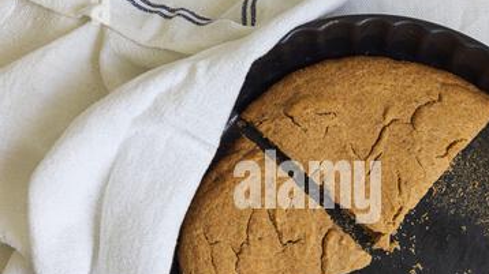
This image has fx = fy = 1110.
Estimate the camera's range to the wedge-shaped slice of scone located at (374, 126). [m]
0.658 meters
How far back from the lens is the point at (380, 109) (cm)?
66.0 centimeters
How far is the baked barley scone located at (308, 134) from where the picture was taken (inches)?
25.9 inches
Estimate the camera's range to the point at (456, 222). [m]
0.674 meters
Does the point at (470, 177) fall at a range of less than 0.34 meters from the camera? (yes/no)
no
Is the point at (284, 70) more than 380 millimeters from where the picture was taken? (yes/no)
yes
